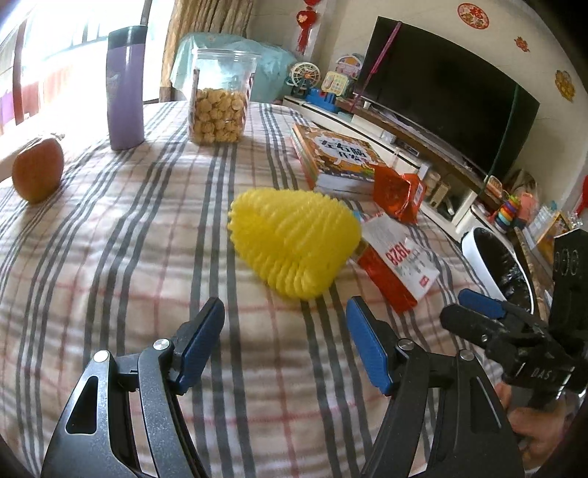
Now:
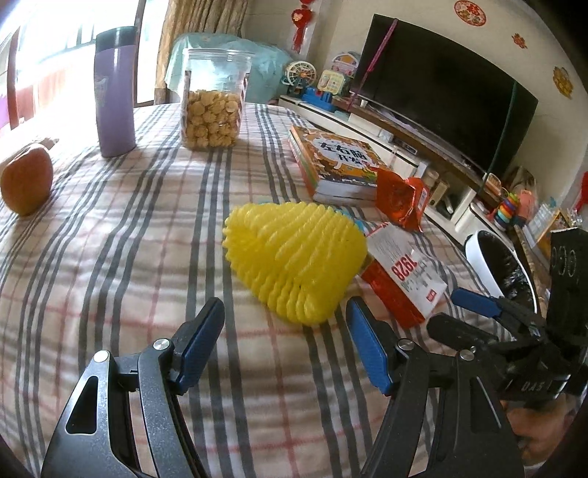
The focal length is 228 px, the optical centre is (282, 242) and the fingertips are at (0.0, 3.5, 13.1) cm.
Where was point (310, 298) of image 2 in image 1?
[307, 272]
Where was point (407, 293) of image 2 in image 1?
[401, 277]
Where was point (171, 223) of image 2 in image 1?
[179, 209]
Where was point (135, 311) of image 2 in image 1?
[143, 287]
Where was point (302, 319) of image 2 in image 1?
[299, 293]
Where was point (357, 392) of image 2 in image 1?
[352, 370]
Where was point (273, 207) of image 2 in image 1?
[275, 191]
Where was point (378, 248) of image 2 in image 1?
[373, 235]
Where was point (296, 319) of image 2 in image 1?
[293, 293]
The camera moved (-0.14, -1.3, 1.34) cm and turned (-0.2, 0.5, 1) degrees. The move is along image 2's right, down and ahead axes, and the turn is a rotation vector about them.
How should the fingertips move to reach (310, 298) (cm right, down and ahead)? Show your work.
Match in image 1: (307, 272)
Lens distortion: small
Without the rotation = (307, 272) rotated by (0.2, -0.5, -1) degrees = (305, 271)
Parallax in y = 271 − 298 = -27 px
Pixels from centre = 271 − 242 = 29 px
Depth = (focal length × move down − pixels from centre × move ahead) ÷ parallax = (228 × (-1.3) − 29 × 1.34) ÷ (-27) = (-296.4 − 38.86) ÷ (-27) = -335.26 ÷ (-27) = 12.4 cm
Right of the camera = (x − centre x) × depth ÷ focal length = (310 − 282) × 12.4 ÷ 228 = 1.5 cm
Down from the camera = (y − centre y) × depth ÷ focal length = (298 − 242) × 12.4 ÷ 228 = 3.0 cm
Offset = (right, down, depth) − fingertips = (1.5, 3.0, 12.4) − (0.0, 3.5, 13.1) = (1.5, -0.5, -0.7) cm
Between the fingers? yes
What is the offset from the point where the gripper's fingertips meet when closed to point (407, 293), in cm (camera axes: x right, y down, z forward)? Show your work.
Match in image 1: (401, 277)
Lens distortion: too large to triangulate
Depth ≈ 15.2 cm
Right of the camera ≈ 9.5 cm
Down from the camera ≈ 3.9 cm
Offset = (right, down, depth) − fingertips = (9.5, 3.9, 15.2) − (0.0, 3.5, 13.1) = (9.5, 0.4, 2.1) cm
Between the fingers? no
